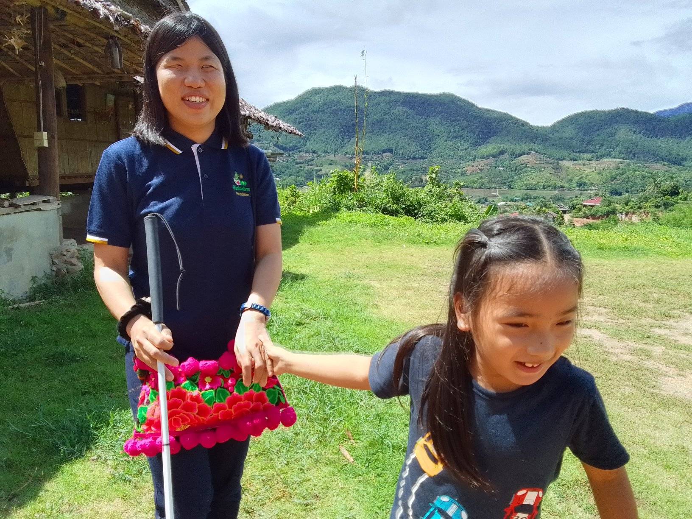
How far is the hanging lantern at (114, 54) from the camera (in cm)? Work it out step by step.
Opposite edges: (112, 35), (115, 69)
True span ≈ 36.2 cm
Span in pixels = sqrt((115 - 112)^2 + (69 - 35)^2) = 34 px
Focal length ≈ 550 px
Distance = focal length * true span / span in pixels = 550 * 36.2 / 34 = 585.6 cm
